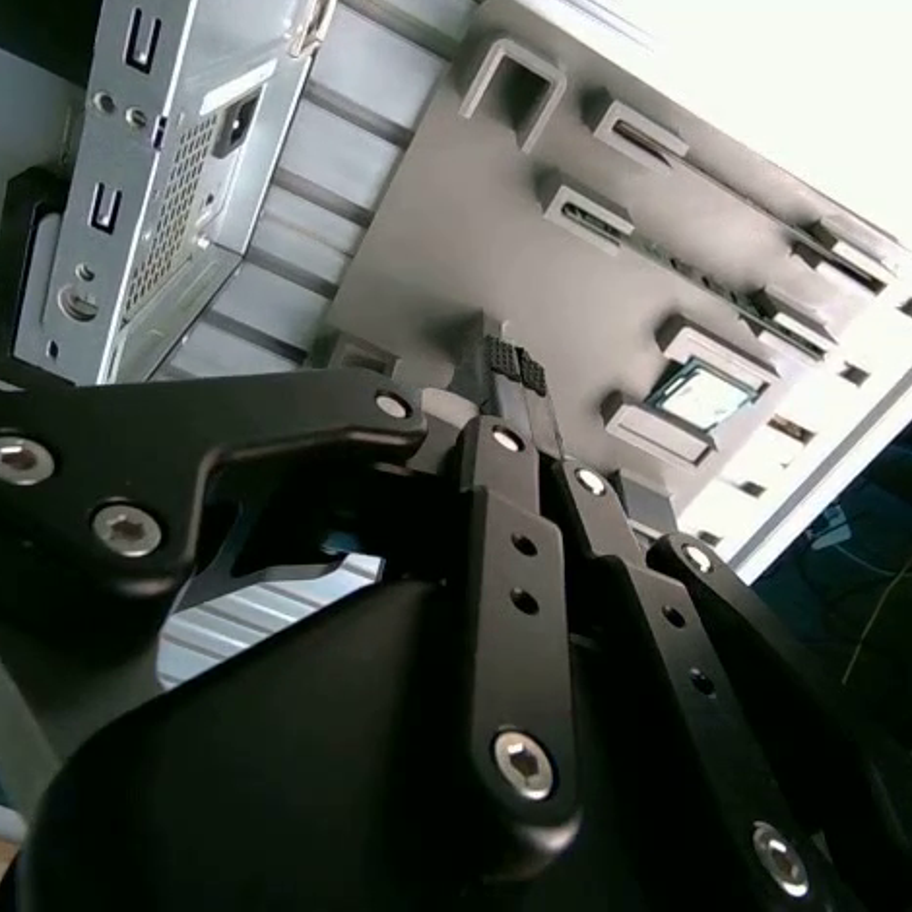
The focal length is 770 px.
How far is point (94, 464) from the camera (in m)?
0.077
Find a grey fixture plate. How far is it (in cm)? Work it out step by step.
Pixel: (462, 243)
Opposite edges: (406, 157), (783, 394)
Apparent size = √((783 − 406)² + (394 − 157)²) = 445 px
Physical size ≈ 21.2 cm
Distance = focal length × physical size ÷ apparent size = 770 × 21.2 ÷ 445 = 36.7 cm
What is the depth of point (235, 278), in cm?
34.3
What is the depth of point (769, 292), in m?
0.348
